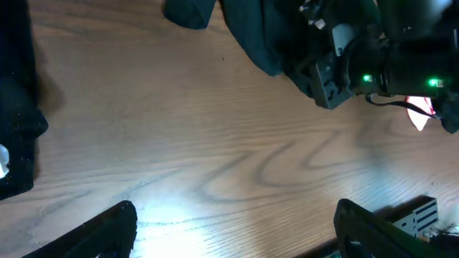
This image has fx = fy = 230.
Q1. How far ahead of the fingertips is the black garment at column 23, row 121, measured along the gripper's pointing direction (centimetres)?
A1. 10.8 centimetres or so.

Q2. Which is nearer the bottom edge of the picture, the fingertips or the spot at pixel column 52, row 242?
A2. The spot at pixel column 52, row 242 is closer to the bottom edge than the fingertips.

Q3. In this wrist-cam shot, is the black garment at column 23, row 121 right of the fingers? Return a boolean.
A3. False

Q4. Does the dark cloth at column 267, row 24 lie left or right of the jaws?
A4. Right!

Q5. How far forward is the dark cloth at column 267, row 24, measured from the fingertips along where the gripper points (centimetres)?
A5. Estimated 31.5 centimetres.

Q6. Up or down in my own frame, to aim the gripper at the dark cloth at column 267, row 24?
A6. Move the gripper up.

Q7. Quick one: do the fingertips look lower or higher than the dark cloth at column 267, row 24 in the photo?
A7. In the photo, the fingertips appear lower than the dark cloth at column 267, row 24.

